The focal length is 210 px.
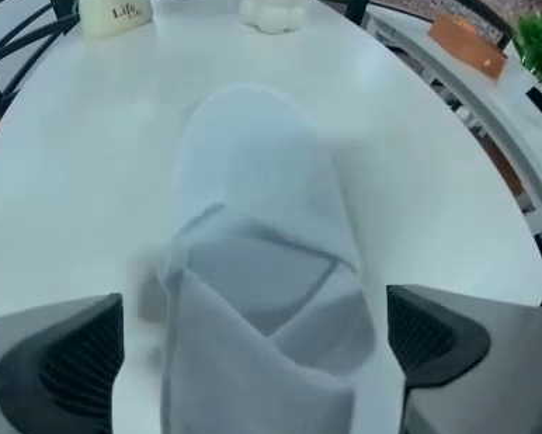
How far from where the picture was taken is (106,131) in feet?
0.475

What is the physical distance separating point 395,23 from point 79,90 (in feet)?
2.632

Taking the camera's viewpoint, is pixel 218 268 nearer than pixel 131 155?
Yes

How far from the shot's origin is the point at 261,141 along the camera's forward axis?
123 millimetres

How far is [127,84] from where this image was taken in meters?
0.171

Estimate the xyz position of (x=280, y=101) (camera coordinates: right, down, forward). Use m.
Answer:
(0.010, -0.107, 0.180)

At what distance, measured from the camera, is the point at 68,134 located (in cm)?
13.8

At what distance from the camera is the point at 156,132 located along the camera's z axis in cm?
15.1

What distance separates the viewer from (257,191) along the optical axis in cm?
11.4

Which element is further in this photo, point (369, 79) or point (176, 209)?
point (369, 79)

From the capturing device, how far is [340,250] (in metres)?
0.111

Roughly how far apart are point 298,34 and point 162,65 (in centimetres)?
21.7

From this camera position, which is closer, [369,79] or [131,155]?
[131,155]

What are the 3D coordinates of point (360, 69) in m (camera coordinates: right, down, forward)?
(0.124, -0.195, 0.236)

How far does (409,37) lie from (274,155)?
682 millimetres

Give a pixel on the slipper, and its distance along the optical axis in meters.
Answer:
[263, 297], 0.101 meters

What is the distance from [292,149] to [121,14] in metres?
0.390

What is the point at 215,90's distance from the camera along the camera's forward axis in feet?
0.590
